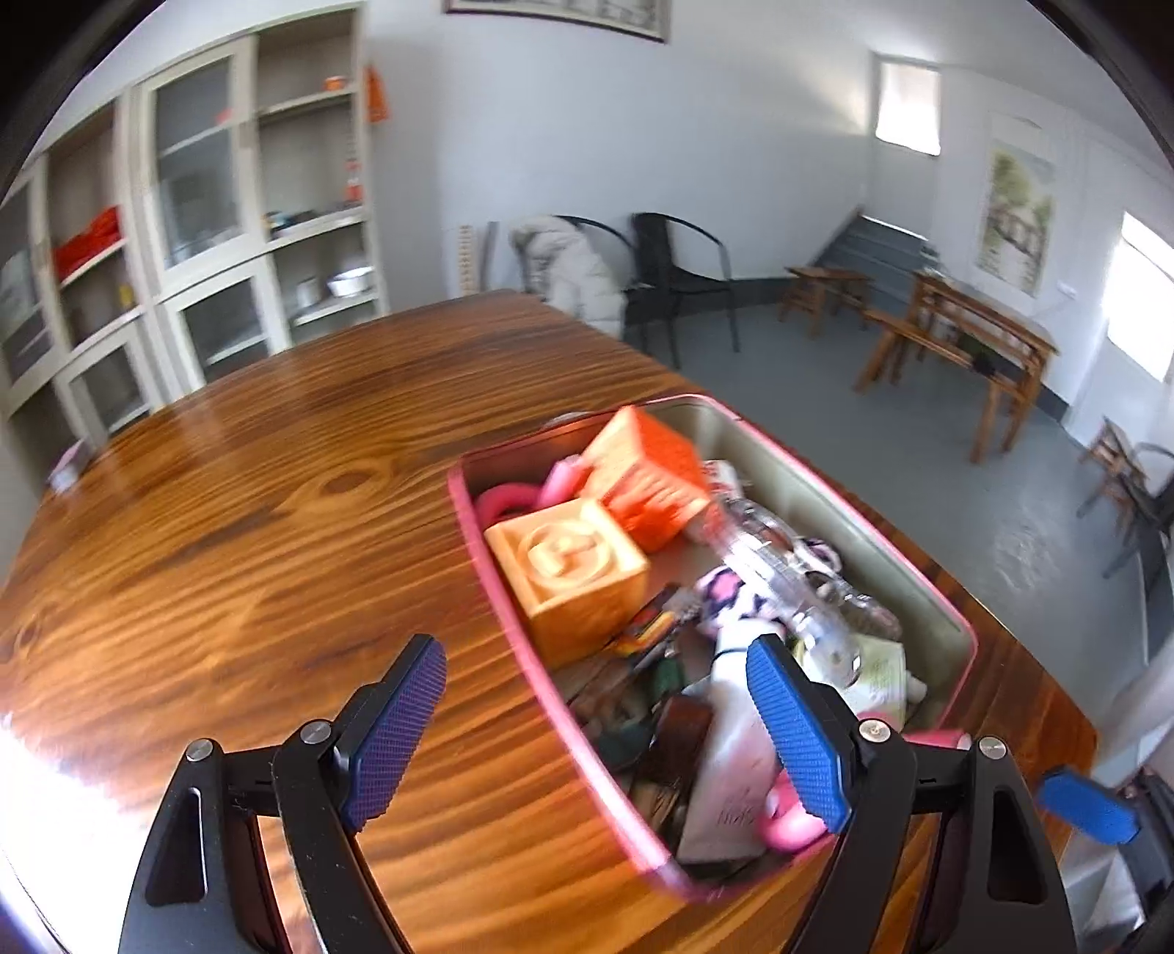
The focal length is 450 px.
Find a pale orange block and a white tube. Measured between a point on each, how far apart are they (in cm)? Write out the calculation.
Pale orange block: at (565, 573), depth ≈ 19.0 cm
White tube: at (726, 778), depth ≈ 14.1 cm
Gap across the image ≈ 9.4 cm
Depth gap = 19.0 - 14.1 = 4.9 cm
Distance = √(gap across the image² + depth gap²) = √(9.4² + 4.9²) = 10.6 cm
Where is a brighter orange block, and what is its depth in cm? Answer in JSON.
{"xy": [652, 478], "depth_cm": 22.5}
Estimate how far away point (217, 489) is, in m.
0.313
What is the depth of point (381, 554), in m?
0.266
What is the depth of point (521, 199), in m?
1.672
